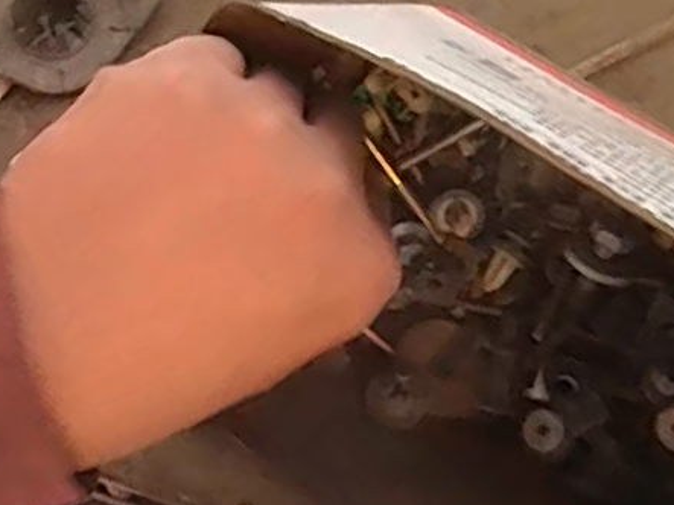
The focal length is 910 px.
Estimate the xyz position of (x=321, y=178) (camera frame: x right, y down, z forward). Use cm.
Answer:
(-0.3, -1.7, 19.9)

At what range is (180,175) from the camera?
0.186m

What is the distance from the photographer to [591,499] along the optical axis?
0.282 meters

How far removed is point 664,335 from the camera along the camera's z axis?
0.921ft

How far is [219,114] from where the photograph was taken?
188mm

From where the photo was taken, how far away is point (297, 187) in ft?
0.643

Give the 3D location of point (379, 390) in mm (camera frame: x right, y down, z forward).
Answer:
(13, 40, 281)

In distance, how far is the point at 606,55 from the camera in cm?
38.0

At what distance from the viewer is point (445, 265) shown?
0.954 feet

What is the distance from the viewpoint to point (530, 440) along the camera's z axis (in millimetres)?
289

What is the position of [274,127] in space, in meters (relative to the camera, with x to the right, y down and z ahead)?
(-0.013, -0.027, 0.194)

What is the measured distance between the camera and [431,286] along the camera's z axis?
0.946ft
